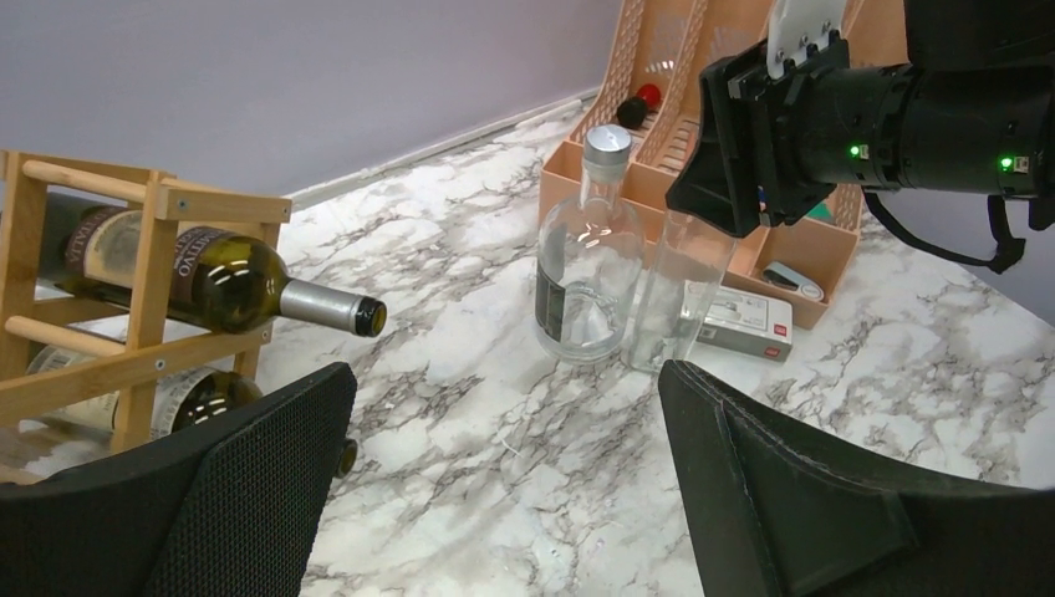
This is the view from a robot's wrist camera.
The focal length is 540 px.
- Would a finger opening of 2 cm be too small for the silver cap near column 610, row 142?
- yes
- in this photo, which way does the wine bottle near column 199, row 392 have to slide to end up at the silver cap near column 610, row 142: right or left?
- right
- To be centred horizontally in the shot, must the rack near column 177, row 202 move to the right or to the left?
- right
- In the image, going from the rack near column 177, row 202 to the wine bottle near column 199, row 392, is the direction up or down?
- down
